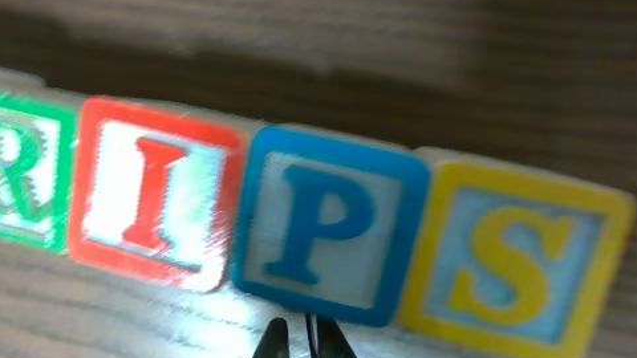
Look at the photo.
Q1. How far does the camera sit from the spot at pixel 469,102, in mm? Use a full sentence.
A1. The distance from the camera to the spot at pixel 469,102 is 95 mm.

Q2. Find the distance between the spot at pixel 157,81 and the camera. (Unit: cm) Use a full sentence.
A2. Along the camera's viewing axis, the spot at pixel 157,81 is 10.1 cm out.

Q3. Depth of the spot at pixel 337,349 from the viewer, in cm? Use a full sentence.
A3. The spot at pixel 337,349 is at a depth of 7.6 cm.

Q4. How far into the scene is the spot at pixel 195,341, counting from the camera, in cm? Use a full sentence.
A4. The camera sees the spot at pixel 195,341 at a depth of 10.9 cm.

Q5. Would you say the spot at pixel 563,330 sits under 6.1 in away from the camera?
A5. yes

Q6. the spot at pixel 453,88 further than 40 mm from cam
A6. yes

